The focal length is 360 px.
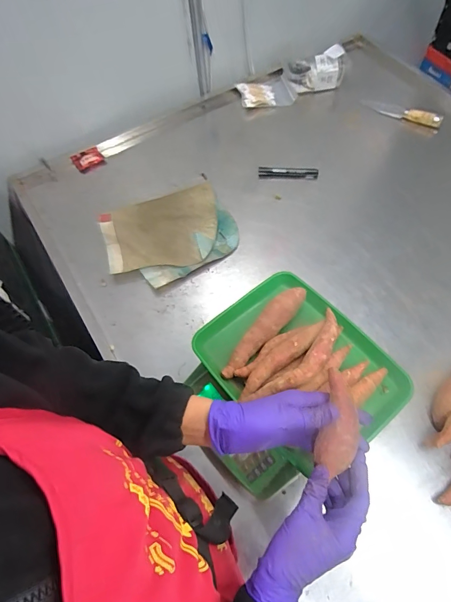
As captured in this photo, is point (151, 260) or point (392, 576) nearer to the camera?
point (392, 576)

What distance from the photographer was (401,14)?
4.284 ft

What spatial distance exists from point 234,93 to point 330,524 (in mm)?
1068

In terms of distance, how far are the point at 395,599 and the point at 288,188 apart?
82.4 cm

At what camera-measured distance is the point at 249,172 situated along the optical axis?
0.930 metres

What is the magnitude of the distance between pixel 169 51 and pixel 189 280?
582 mm

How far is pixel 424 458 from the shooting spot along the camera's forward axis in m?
0.541

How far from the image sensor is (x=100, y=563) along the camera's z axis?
0.189 meters

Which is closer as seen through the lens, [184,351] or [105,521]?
[105,521]

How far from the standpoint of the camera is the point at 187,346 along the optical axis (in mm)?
676

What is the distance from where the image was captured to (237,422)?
0.369 metres

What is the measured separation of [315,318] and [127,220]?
0.447 metres

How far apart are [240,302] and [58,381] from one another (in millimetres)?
322

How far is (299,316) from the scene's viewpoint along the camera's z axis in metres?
0.582

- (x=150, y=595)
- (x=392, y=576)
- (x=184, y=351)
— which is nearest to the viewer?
(x=150, y=595)

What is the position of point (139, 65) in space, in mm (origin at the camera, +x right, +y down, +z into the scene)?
(-195, -530, 950)

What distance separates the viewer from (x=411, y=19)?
133.3 cm

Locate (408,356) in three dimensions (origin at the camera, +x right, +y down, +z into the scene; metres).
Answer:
(0.347, 0.110, 0.644)

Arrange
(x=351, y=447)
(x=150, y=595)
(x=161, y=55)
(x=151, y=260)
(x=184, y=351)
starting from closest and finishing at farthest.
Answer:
(x=150, y=595), (x=351, y=447), (x=184, y=351), (x=151, y=260), (x=161, y=55)

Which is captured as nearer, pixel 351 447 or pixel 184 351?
pixel 351 447

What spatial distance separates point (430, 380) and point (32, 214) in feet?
2.984

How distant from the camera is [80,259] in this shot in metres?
0.788

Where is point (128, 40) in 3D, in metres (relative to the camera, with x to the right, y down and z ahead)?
(-0.204, -0.550, 0.897)
